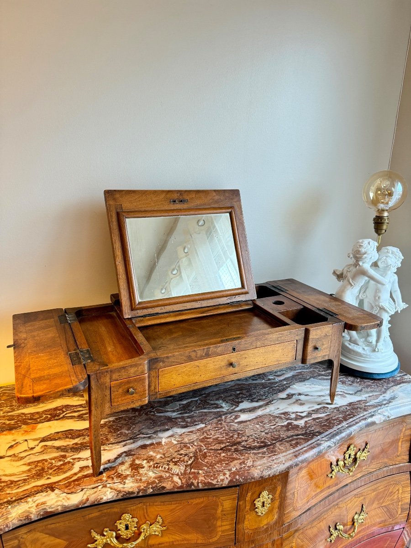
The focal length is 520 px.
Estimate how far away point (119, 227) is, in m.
1.00
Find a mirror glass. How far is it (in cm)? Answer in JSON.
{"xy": [182, 255], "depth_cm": 105.6}
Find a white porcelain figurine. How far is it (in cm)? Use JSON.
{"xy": [371, 300], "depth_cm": 119.3}
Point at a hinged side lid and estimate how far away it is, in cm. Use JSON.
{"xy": [329, 305], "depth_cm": 109.3}
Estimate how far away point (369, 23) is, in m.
1.24
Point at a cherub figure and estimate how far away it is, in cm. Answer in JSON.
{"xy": [358, 276], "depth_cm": 114.7}
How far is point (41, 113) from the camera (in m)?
0.99
